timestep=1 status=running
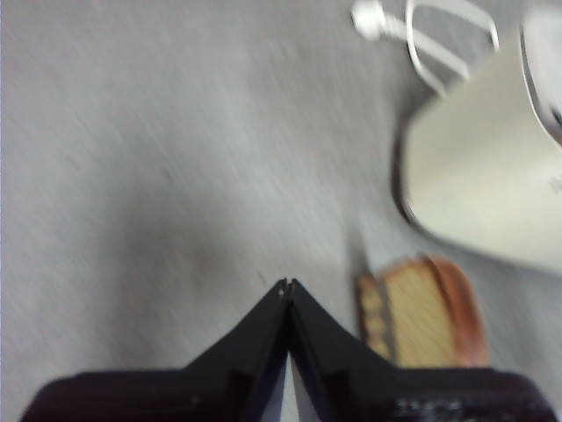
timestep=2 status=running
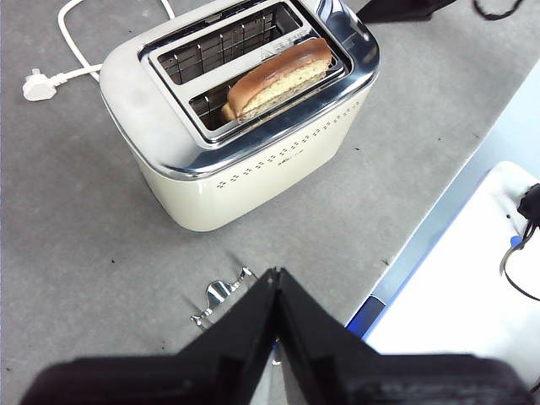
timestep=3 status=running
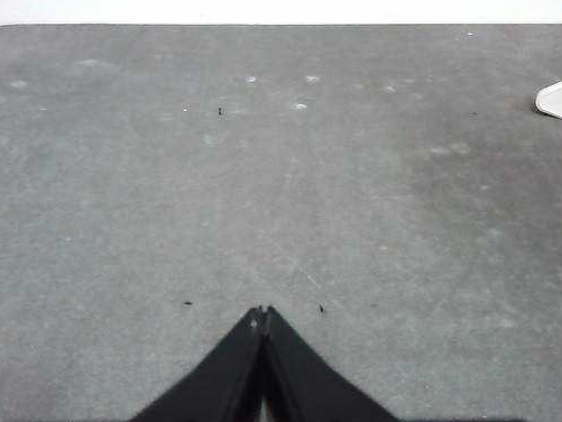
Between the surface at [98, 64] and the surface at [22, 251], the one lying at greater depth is the surface at [98, 64].
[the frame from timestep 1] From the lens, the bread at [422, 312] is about 26 centimeters away.
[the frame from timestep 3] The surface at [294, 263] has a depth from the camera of 30 centimeters.
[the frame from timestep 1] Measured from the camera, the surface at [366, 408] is 5 centimeters away.
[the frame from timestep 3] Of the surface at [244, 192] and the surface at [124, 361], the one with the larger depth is the surface at [244, 192].
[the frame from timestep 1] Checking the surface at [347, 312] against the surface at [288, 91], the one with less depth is the surface at [347, 312].
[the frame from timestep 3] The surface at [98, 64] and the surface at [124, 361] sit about 41 centimeters from each other.
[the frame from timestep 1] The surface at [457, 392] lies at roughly 5 centimeters from the camera.
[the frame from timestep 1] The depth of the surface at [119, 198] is 32 centimeters.
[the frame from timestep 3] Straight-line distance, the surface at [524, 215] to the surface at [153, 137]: 28 centimeters.
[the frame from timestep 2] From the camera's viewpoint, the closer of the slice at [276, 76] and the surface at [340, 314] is the slice at [276, 76].
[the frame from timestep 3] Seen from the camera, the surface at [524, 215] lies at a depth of 35 centimeters.
